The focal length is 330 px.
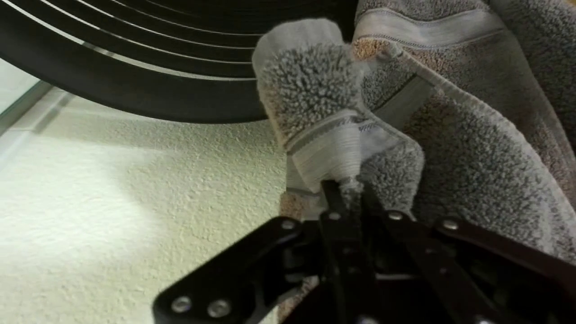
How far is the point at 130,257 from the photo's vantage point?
0.352m

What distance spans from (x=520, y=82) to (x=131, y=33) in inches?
15.98

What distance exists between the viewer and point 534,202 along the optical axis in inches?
6.63

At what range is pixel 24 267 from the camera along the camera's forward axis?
34.5cm

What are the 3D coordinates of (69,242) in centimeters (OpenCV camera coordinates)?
(-24.1, 8.8, 36.5)

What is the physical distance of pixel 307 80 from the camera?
0.164m

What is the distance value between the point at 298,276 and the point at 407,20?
31.6 cm

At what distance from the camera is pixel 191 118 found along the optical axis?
0.362 metres

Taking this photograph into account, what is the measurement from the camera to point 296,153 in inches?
6.68

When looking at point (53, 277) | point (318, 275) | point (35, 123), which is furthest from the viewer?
point (35, 123)

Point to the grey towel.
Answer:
[476, 167]

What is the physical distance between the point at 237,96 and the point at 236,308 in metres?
0.301

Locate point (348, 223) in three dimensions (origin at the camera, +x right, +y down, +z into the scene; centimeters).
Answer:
(2.2, 2.2, 12.3)

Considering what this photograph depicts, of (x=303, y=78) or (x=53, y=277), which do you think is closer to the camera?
(x=303, y=78)

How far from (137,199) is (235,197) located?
11.9 cm

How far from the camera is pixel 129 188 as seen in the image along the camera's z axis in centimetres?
41.1

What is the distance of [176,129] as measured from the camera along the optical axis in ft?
1.566

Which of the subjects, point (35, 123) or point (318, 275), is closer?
point (318, 275)
